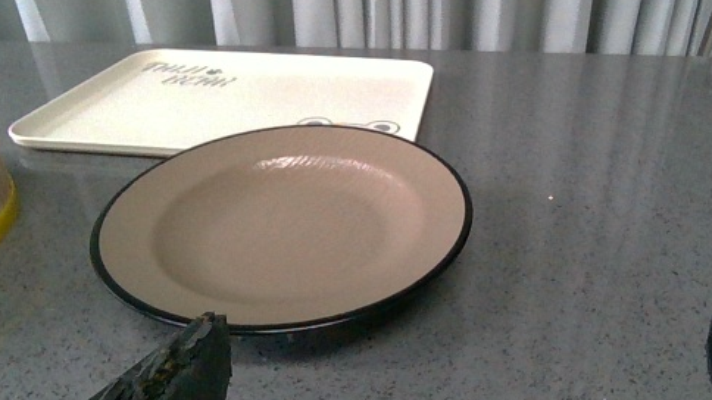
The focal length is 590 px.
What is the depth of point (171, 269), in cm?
33.5
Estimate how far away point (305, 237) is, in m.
0.38
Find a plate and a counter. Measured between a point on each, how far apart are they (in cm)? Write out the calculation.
Plate: pixel (286, 227), depth ≈ 39.2 cm
Counter: pixel (617, 283), depth ≈ 37.0 cm
Offset across the image ≈ 21.7 cm
Depth offset = 39.2 - 37.0 = 2.2 cm
Straight-line distance = √(offset across the image² + depth offset²) = √(21.7² + 2.2²) = 21.8 cm
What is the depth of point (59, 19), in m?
0.80
